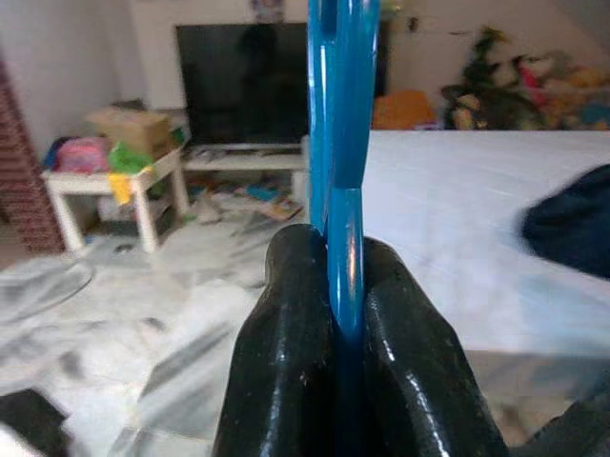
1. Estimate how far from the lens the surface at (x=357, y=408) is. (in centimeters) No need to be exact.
Approximately 6 centimeters.
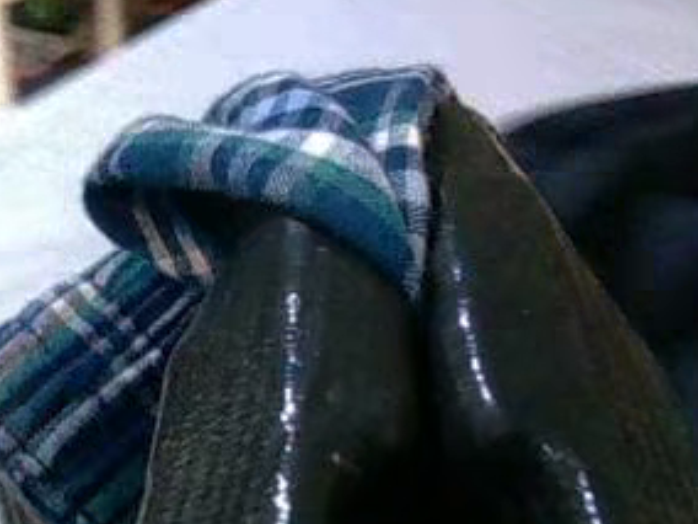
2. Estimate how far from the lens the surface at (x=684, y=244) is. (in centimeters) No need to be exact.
Approximately 27 centimeters.
